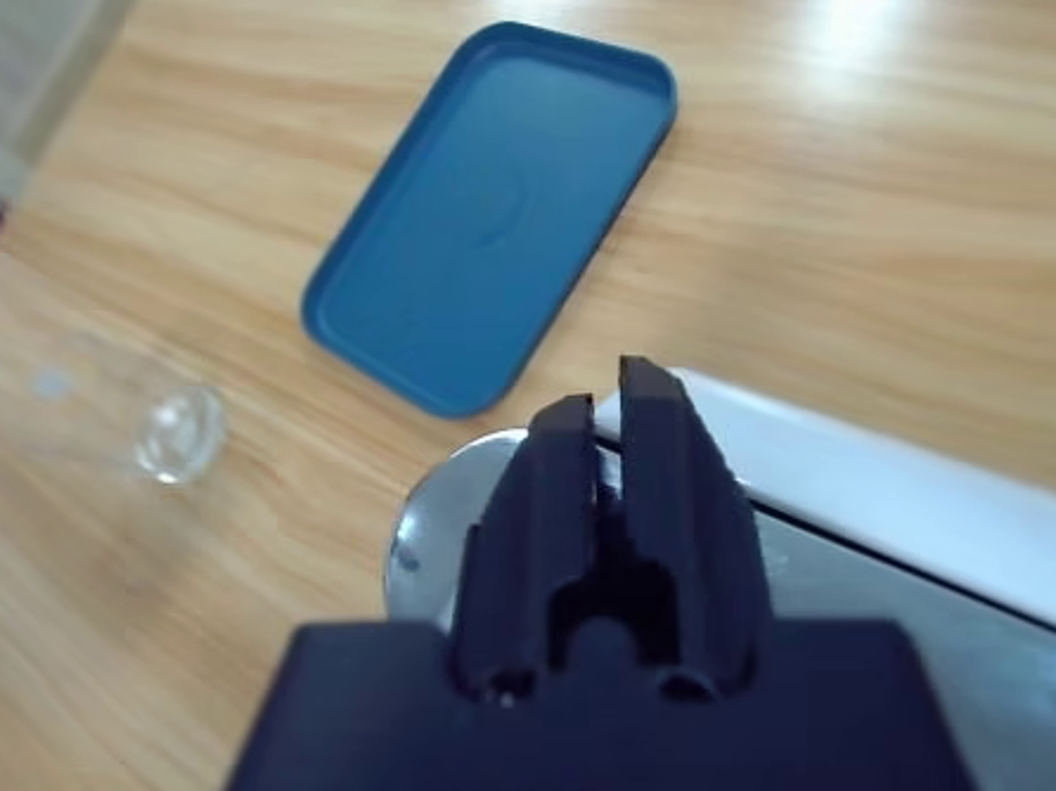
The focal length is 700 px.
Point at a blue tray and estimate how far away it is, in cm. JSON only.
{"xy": [455, 259], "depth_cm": 41.2}
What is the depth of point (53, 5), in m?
0.790
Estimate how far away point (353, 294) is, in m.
0.434
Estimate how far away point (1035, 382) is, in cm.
28.8
